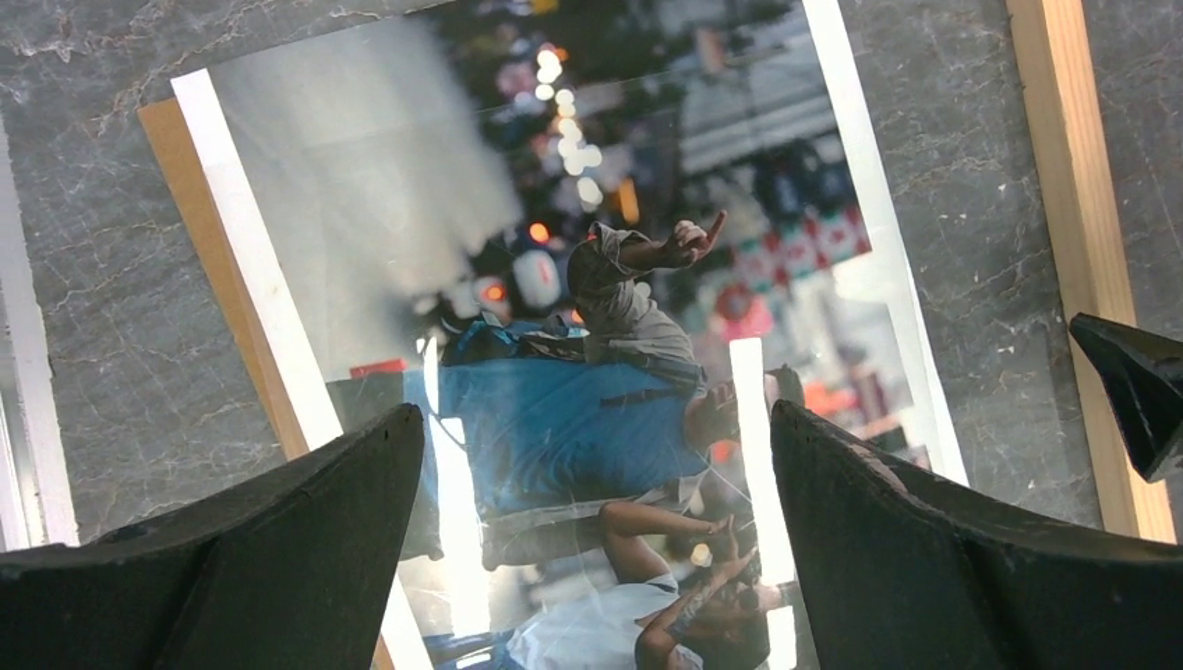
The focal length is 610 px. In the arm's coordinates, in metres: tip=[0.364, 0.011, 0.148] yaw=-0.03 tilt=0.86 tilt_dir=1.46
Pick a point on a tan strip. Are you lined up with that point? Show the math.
Tan strip: at (1053, 52)
Going straight down, the gripper lands at: (568, 370)
Offset right in the image ≈ 0.233 m
Offset up in the image ≈ 0.150 m
Image right, in the arm's axes = (cos(yaw), sin(yaw)) = (cos(-0.03), sin(-0.03)) = (1.000, -0.030)
Image up, in the arm's axes = (-sin(yaw), cos(yaw)) = (0.030, 1.000)
Move = offset right × image right + offset up × image up = 0.233 × (1.000, -0.030) + 0.150 × (0.030, 1.000) = (0.238, 0.143) m
Target = tip + move = (0.364, 0.011) + (0.238, 0.143) = (0.602, 0.154) m
Length of the move = √(0.238² + 0.143²) = 0.278 m
Lined up (within 0.02 m)? 0.278 ≥ 0.02, so no
